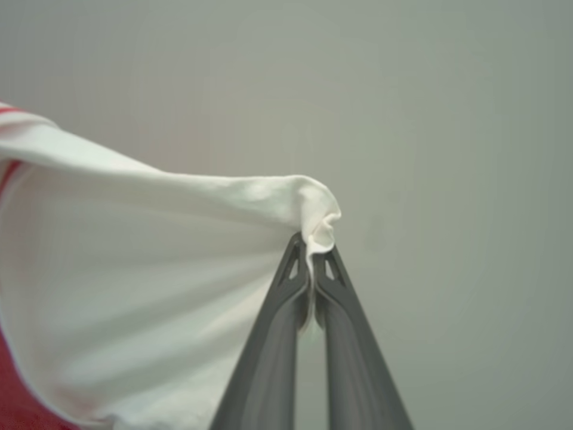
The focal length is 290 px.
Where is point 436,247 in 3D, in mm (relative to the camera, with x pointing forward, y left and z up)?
(295, -155, -34)

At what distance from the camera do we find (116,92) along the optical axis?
0.862 ft

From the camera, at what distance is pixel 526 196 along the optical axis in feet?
0.90

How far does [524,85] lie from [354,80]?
15.4 centimetres

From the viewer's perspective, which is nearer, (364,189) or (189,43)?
(189,43)

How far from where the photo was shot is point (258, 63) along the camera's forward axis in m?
0.25

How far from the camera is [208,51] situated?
0.25m

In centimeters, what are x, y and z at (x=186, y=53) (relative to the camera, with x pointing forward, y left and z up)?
(24.7, 8.4, 13.6)

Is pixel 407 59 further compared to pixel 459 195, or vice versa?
pixel 459 195

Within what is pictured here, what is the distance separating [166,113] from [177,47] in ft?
0.18

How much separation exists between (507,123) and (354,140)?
14.2 cm

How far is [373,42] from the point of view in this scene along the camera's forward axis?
0.24 metres

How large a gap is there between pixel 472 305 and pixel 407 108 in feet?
0.73

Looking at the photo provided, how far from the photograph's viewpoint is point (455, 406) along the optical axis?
344mm

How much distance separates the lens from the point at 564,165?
26.2 centimetres

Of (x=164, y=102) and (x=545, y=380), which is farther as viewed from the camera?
(x=545, y=380)

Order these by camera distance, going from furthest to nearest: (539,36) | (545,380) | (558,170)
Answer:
(545,380) > (558,170) > (539,36)

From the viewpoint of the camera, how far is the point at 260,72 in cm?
24.9

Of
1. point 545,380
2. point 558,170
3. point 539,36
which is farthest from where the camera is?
point 545,380

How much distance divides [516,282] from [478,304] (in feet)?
0.15

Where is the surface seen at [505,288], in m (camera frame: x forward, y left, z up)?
(0.303, -0.239, -0.081)

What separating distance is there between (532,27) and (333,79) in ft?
0.58

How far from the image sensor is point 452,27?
23.6cm
